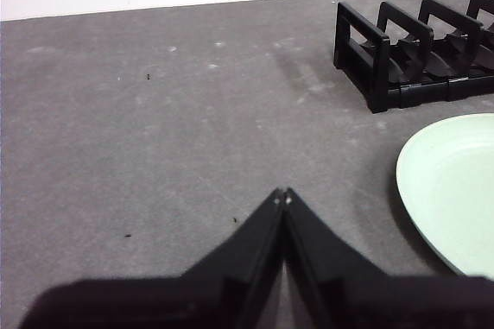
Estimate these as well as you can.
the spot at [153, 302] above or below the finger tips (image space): Below.
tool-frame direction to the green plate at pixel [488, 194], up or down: Down.
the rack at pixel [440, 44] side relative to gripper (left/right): Right.
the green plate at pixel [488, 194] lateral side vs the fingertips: Right.
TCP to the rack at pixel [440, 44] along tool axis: 372 mm.
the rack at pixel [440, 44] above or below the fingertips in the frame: Above.
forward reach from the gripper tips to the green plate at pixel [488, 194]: 131 mm.
